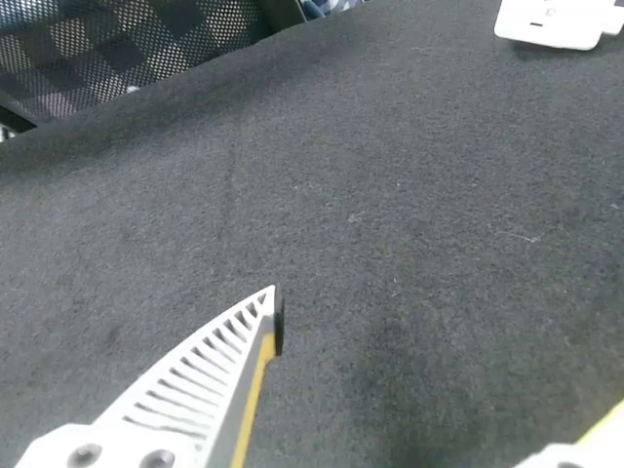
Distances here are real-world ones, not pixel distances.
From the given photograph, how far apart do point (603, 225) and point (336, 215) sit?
0.337 feet

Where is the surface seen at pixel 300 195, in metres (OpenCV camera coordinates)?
(0.000, -0.017, 0.224)

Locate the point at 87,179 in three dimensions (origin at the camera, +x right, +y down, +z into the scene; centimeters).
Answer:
(-15.0, -3.5, 31.2)

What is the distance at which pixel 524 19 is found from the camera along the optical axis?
22.2cm

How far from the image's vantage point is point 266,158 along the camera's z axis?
25.6cm

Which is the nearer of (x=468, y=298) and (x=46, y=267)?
(x=468, y=298)

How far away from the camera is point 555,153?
187 millimetres

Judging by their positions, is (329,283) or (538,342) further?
(329,283)

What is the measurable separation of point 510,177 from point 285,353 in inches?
4.63

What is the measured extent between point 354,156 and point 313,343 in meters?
0.106

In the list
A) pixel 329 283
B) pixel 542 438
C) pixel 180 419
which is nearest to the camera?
pixel 180 419

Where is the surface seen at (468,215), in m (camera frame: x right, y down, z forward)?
(0.068, -0.006, 0.181)

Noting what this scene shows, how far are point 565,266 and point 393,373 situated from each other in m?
0.070

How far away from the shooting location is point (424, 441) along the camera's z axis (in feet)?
0.432

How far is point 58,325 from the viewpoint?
22.1 cm

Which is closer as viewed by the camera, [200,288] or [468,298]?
[468,298]

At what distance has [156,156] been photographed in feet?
0.987

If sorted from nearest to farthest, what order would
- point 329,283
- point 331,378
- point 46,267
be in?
point 331,378 → point 329,283 → point 46,267

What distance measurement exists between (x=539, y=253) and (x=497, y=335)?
3.7 cm

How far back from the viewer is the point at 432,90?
0.246m

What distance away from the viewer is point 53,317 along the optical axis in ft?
0.743

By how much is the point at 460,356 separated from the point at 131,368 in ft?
0.432

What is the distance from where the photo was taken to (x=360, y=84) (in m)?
0.275
